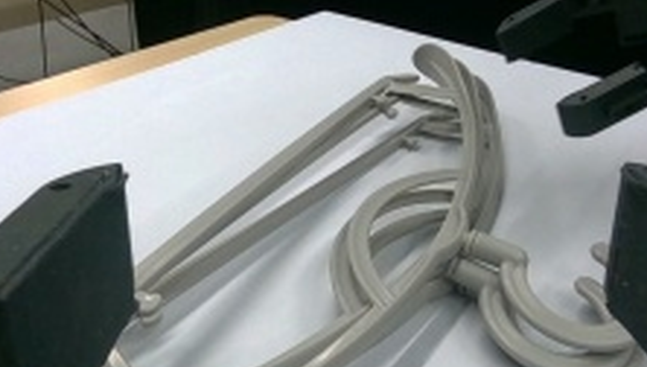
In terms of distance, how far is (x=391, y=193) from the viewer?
335mm

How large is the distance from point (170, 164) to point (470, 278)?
21.0 centimetres

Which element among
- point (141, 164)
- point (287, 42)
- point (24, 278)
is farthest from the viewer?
point (287, 42)

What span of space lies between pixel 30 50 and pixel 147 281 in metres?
1.67

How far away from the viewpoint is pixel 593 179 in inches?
16.27

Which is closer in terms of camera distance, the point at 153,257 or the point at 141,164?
the point at 153,257

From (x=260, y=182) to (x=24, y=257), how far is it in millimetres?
292

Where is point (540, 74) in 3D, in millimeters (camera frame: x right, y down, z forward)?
(198, -100, 573)

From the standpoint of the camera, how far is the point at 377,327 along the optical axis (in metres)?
0.27

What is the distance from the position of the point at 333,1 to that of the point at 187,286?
1.06 meters

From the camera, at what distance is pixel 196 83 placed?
1.744 ft

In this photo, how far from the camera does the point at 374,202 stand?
12.83 inches

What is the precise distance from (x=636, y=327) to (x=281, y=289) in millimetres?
228

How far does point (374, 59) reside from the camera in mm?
589

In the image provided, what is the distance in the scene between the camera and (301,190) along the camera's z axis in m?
0.37

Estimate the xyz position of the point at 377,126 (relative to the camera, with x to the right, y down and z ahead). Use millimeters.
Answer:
(39, -42, 463)

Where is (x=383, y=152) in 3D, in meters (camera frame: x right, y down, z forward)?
(0.040, -0.021, 0.422)

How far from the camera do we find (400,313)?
280 millimetres

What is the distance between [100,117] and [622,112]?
353mm

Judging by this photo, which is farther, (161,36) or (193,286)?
(161,36)

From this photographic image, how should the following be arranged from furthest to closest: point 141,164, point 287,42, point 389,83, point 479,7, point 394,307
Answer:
point 479,7 > point 287,42 > point 389,83 > point 141,164 > point 394,307

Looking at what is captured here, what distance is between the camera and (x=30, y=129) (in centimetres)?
45.0

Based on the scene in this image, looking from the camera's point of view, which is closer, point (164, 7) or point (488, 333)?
point (488, 333)
